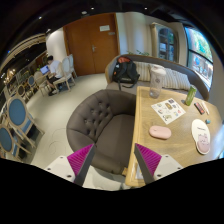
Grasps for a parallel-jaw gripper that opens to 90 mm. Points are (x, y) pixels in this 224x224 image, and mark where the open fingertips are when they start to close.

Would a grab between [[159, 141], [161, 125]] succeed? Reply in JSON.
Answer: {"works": true}

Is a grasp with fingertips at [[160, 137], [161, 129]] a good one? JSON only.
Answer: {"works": false, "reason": "too_narrow"}

